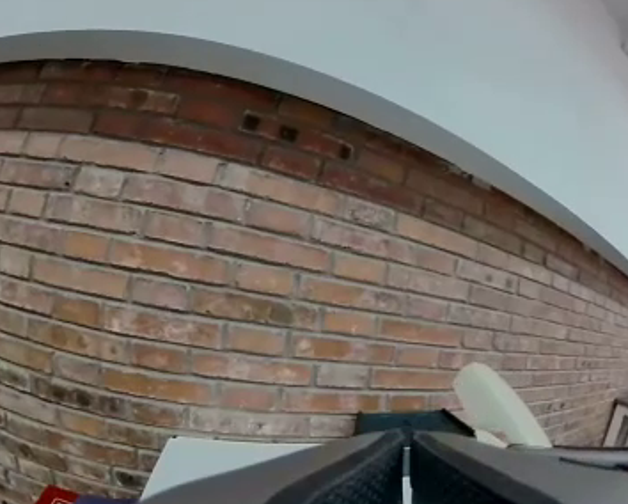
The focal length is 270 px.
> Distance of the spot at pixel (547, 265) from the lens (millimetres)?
655 millimetres
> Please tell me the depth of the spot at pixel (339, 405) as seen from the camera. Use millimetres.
532 millimetres
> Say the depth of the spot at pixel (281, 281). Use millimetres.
540 millimetres
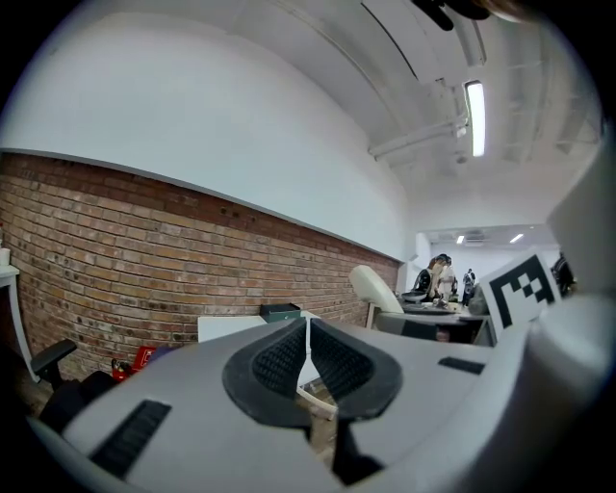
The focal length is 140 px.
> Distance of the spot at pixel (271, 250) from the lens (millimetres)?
1006 millimetres
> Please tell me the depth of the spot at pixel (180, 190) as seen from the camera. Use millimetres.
629 millimetres
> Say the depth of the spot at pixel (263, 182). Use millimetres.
809 millimetres
